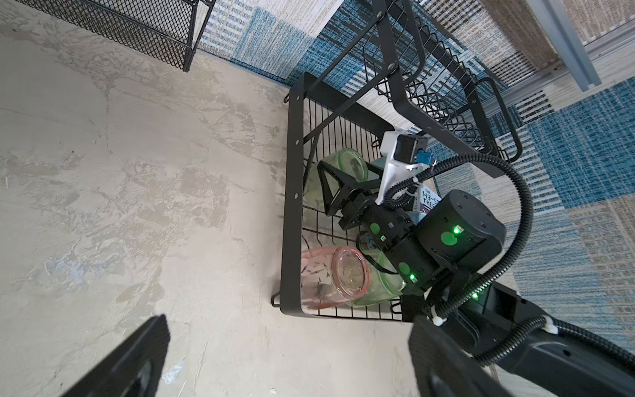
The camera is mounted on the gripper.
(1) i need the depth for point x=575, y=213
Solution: I'd estimate 66.7 centimetres.
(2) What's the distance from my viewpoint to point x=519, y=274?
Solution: About 73.6 centimetres.
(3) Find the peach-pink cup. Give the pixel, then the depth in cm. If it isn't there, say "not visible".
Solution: x=318, y=280, 34.8 centimetres
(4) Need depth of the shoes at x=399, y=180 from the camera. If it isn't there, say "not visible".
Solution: not visible
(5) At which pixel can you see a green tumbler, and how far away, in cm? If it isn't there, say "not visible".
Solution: x=378, y=284, 38.8 centimetres
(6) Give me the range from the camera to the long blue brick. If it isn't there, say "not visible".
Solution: not visible
